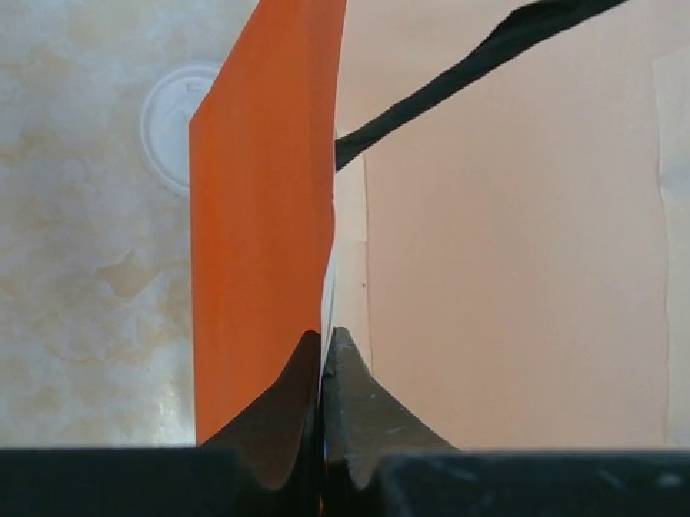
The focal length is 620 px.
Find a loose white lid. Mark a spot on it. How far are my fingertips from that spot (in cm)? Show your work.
Where the fingertips would meet: pixel (325, 342), depth: about 14.9 cm
Loose white lid: pixel (170, 133), depth: about 41.7 cm
Forward = object depth - fingertip depth = 41.7 - 14.9 = 26.8 cm
Right of the fingertips: about -10.5 cm
Down from the fingertips: about -10.6 cm
Total distance = sqrt(forward^2 + right^2 + down^2) = sqrt(26.8^2 + (-10.5)^2 + (-10.6)^2) = 30.7 cm
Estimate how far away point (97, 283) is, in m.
0.421
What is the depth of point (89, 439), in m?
0.415
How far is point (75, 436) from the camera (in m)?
0.412
